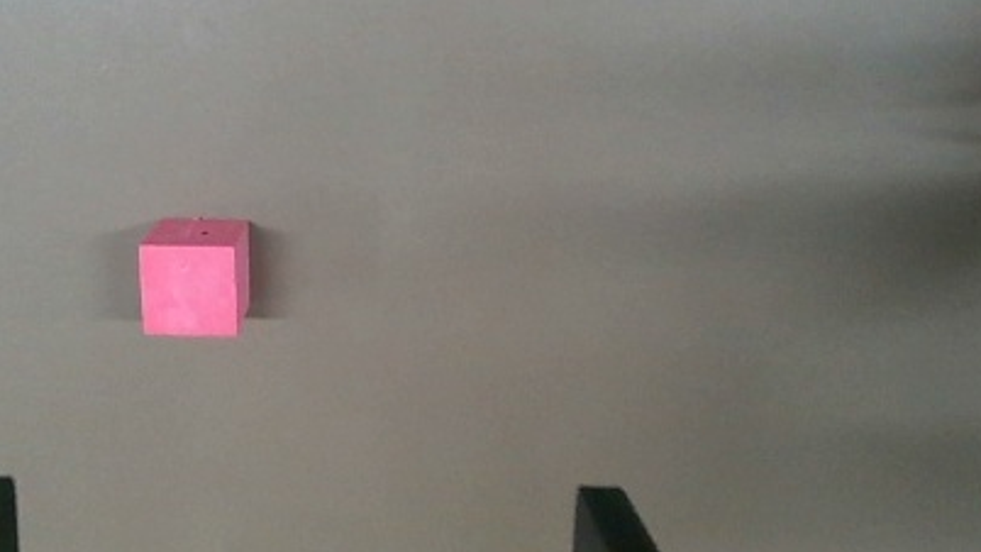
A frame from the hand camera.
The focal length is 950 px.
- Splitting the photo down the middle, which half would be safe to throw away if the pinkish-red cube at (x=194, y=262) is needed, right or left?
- right
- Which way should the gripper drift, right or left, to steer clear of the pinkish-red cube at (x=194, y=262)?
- right
